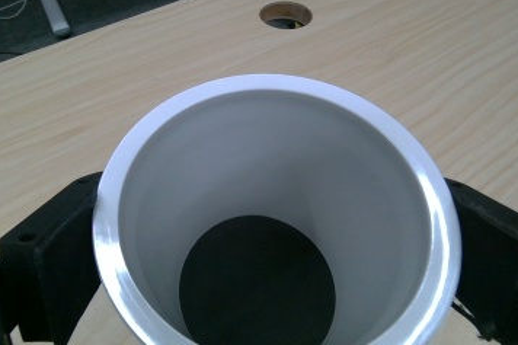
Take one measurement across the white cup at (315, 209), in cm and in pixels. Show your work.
Actual size ~ 8.3 cm
Edges: (96, 209), (454, 209)
Apparent size = 454 - 96 = 358 px
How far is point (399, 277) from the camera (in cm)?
7.7
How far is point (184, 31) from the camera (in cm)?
28.2
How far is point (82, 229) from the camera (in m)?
0.071
